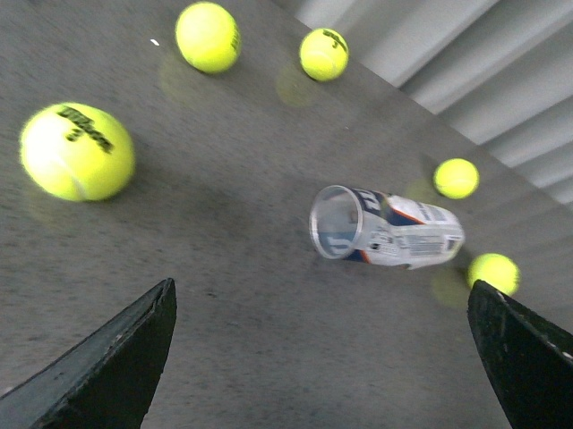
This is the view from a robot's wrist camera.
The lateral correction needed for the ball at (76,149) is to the left.
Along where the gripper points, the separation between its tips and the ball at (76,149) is 0.14 metres.
